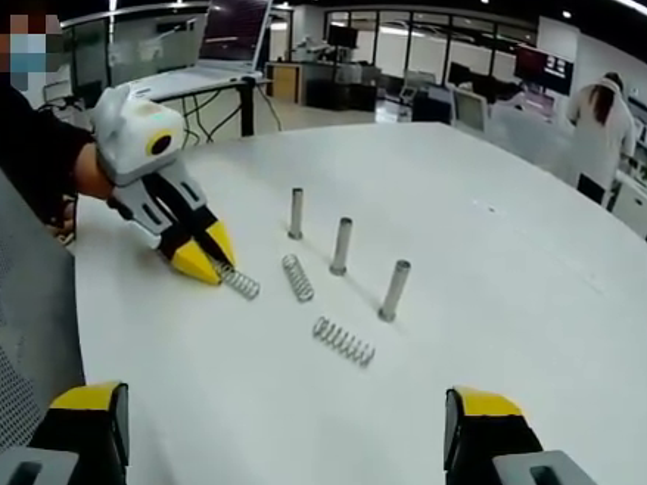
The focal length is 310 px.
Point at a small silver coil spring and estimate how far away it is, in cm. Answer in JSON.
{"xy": [243, 285], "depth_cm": 28.6}
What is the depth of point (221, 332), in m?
0.244
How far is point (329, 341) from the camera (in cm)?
23.8
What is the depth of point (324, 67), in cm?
427.0
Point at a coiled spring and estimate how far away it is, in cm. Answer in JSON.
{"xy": [338, 338], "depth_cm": 24.0}
